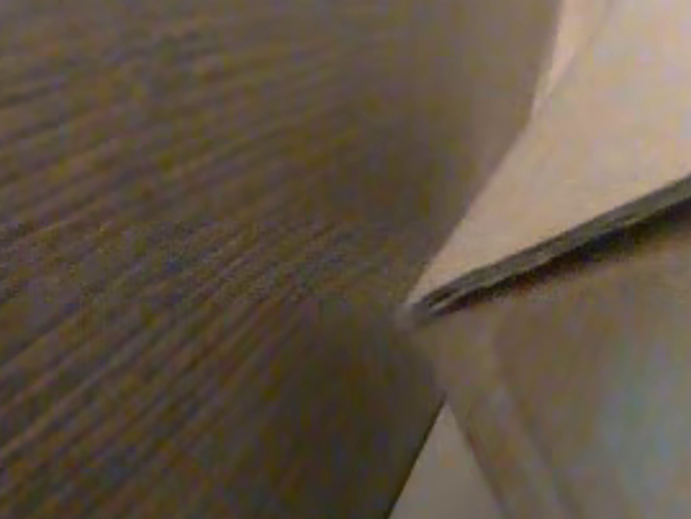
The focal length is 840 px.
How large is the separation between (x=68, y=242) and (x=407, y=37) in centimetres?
10.7

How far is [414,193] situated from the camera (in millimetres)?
193

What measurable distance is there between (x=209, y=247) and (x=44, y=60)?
38 mm

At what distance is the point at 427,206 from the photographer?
20.4 cm

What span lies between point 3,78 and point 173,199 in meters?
0.03

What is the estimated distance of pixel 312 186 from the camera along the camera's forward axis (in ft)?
0.46

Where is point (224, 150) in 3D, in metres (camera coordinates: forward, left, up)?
(0.111, 0.016, 0.014)

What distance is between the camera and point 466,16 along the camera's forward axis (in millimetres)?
213

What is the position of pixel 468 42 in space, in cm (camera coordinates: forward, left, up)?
(21.9, -3.3, 5.7)

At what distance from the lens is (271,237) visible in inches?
5.04

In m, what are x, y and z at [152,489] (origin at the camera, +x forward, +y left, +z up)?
(0.107, 0.024, -0.029)

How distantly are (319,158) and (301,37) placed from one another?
0.02 meters

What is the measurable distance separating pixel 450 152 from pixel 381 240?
52 mm

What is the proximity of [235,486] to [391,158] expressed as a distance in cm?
7.7

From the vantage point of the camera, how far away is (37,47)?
0.08 m

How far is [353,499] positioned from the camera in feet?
0.60

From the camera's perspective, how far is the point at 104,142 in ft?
0.29

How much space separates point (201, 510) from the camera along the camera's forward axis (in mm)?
119

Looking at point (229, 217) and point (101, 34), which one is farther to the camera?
point (229, 217)
